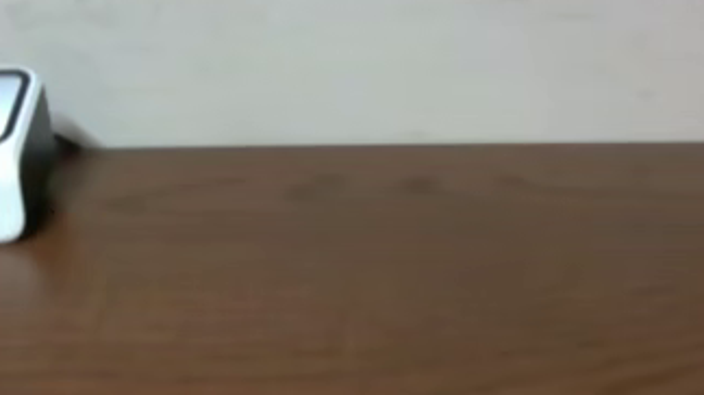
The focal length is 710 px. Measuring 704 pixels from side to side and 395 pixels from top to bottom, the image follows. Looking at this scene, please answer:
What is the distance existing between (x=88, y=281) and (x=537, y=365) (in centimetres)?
26.6

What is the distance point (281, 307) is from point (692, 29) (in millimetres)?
409

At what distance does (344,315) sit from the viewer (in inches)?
15.66

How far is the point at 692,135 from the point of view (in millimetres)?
627

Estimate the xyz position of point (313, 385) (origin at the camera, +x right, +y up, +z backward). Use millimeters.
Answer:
(-19, -94, -345)

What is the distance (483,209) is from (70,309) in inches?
11.36

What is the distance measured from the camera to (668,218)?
509 mm

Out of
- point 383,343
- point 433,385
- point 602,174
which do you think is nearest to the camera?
point 433,385

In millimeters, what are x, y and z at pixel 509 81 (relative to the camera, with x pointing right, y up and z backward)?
(128, 94, -595)

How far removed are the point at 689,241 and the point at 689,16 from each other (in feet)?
0.670

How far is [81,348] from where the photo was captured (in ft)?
1.200

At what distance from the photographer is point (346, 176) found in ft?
1.835

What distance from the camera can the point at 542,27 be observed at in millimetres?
577

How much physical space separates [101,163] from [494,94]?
1.081 feet

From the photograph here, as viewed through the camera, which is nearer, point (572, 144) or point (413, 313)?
point (413, 313)

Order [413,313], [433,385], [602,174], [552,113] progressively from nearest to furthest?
[433,385] < [413,313] < [602,174] < [552,113]

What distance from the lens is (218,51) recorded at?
1.866 feet

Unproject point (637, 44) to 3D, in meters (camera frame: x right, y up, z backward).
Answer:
(0.227, 0.121, -0.588)

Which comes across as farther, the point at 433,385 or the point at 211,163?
the point at 211,163

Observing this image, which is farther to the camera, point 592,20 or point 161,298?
point 592,20

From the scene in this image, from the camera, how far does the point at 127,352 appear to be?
1.192 ft

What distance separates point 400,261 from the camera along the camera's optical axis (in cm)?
44.9

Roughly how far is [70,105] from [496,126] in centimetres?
35.8
